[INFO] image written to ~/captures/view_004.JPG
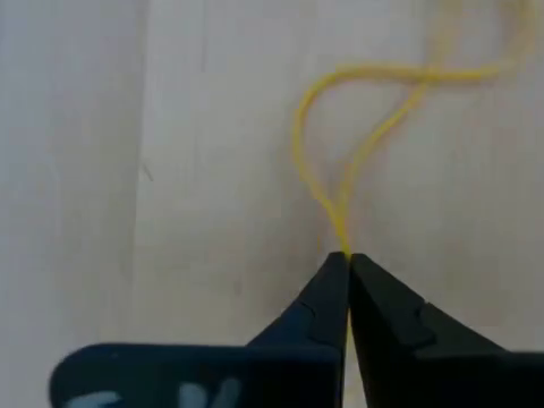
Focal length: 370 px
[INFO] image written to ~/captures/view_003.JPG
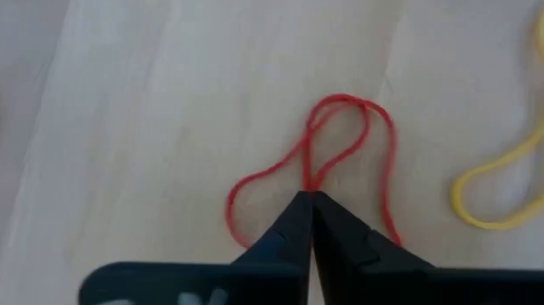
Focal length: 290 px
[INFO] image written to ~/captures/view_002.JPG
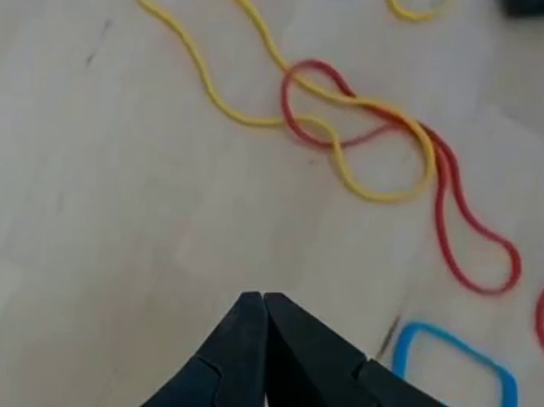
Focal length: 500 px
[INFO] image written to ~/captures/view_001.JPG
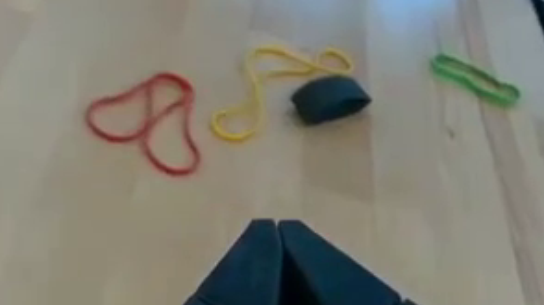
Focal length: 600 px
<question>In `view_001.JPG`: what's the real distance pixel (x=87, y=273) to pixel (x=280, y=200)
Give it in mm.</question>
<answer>118</answer>
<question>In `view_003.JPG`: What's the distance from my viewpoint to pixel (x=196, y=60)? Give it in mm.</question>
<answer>117</answer>
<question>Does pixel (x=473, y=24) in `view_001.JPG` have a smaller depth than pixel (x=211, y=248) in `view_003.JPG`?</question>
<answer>Nope.</answer>
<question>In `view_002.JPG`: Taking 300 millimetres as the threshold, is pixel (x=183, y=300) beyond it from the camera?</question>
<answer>Nope.</answer>
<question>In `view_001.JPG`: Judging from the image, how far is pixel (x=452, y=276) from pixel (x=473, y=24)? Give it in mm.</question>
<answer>280</answer>
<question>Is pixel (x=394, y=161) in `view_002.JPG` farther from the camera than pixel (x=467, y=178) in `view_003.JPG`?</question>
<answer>Yep.</answer>
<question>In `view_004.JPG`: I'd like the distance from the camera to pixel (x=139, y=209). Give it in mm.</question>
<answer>119</answer>
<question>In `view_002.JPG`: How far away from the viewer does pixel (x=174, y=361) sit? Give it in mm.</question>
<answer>186</answer>
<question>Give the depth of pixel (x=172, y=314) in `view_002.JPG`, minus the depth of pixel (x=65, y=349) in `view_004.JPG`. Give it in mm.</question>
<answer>68</answer>
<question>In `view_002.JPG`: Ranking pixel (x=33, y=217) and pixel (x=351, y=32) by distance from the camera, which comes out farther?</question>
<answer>pixel (x=351, y=32)</answer>
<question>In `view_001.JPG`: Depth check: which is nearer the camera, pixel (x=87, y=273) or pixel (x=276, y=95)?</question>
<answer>pixel (x=87, y=273)</answer>
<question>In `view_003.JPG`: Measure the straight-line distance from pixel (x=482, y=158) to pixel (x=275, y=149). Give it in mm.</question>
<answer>75</answer>
